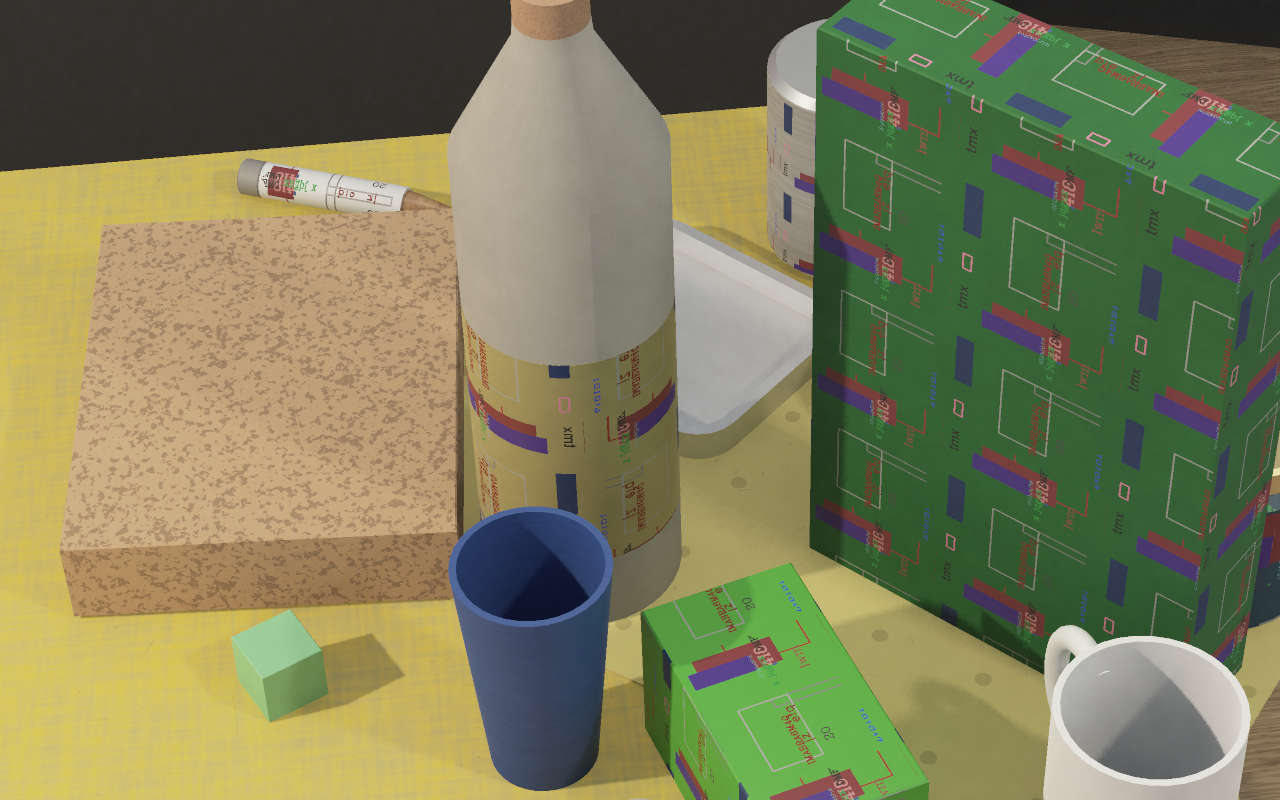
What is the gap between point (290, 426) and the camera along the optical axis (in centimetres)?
137.5

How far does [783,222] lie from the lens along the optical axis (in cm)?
149.0

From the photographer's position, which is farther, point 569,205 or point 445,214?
point 445,214

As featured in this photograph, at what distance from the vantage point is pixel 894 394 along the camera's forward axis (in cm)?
127.0

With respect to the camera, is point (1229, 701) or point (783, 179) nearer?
point (1229, 701)

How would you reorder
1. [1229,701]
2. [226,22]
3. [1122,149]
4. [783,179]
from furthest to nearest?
[226,22], [783,179], [1229,701], [1122,149]

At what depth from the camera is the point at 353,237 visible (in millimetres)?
1467

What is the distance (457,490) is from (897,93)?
0.30 meters

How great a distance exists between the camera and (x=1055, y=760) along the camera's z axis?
1.18m

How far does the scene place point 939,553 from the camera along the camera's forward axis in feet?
4.31

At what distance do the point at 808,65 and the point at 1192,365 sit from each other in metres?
0.36

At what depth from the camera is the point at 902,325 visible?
1.24 metres

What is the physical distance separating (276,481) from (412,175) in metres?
0.27

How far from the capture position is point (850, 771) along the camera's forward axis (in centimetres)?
118.5

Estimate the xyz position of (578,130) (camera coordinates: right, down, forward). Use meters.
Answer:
(-0.023, -0.102, 1.174)

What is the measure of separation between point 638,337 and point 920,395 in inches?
4.68

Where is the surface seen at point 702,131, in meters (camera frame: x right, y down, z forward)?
(0.032, -0.138, 1.589)
